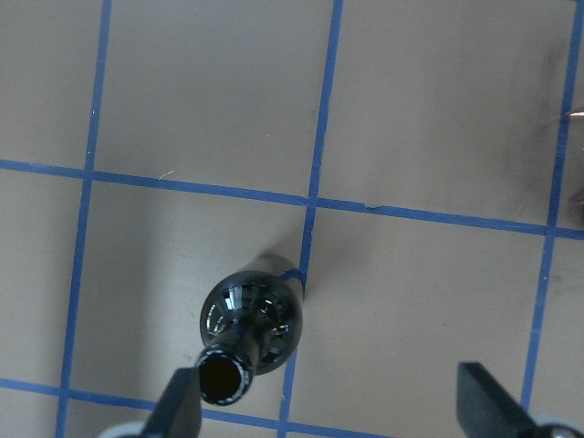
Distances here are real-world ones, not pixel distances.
The distance of the spot at (455, 75) from the spot at (2, 63) is about 48.1 centimetres.
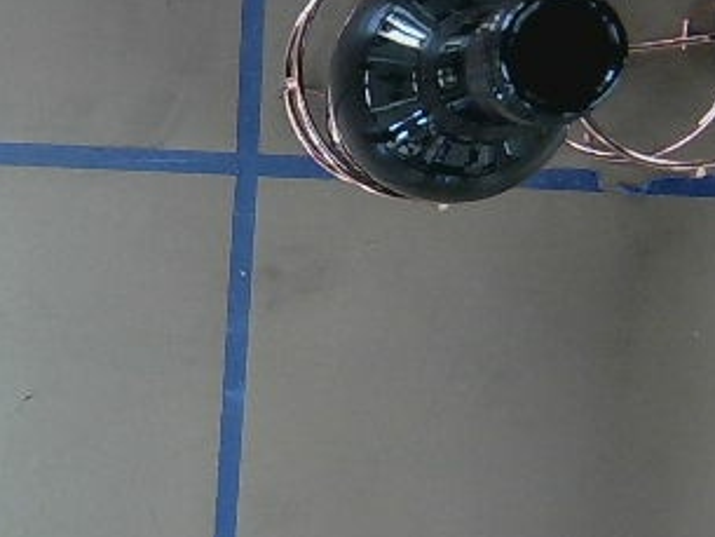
The distance of the spot at (111, 247) from the spot at (235, 137) is about 7.3 centimetres.
